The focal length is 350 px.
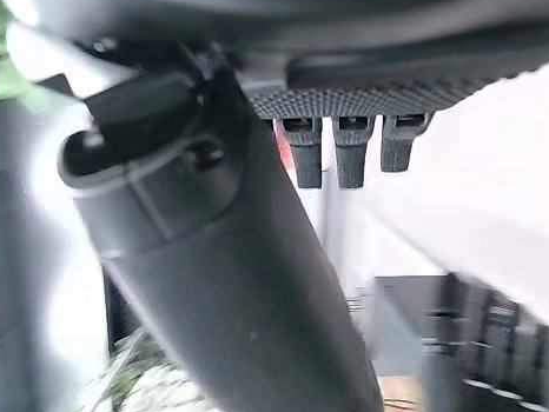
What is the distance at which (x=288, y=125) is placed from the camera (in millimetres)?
129

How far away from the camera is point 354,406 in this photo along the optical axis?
0.099 metres

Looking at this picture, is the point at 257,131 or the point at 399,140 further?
the point at 399,140

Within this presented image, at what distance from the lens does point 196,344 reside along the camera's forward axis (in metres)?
0.076

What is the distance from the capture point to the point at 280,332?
79 millimetres

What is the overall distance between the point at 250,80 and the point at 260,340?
0.176ft

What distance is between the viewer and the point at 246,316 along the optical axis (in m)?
0.073

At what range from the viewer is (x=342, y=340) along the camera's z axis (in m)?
0.093

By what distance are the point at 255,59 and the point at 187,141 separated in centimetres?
1.7

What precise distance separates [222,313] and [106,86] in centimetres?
4.5

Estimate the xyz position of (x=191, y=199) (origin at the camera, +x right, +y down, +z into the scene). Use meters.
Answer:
(-0.014, -0.001, 0.062)

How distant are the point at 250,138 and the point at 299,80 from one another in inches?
0.53

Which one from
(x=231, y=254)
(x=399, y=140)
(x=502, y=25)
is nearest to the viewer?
(x=502, y=25)

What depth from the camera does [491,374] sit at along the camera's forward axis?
2.582 feet

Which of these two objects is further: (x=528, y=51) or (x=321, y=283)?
(x=321, y=283)

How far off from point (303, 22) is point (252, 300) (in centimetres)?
5.1

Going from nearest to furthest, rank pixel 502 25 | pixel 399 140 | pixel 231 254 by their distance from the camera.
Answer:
pixel 502 25
pixel 231 254
pixel 399 140

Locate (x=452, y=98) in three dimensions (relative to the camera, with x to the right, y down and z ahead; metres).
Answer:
(0.037, -0.023, 0.072)

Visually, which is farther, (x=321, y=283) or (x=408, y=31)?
(x=321, y=283)

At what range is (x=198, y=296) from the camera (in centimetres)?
7.0

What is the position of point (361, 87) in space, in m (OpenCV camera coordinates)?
(0.016, -0.022, 0.066)

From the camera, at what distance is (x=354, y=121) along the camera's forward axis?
0.136m

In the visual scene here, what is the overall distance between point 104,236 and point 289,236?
0.034 m
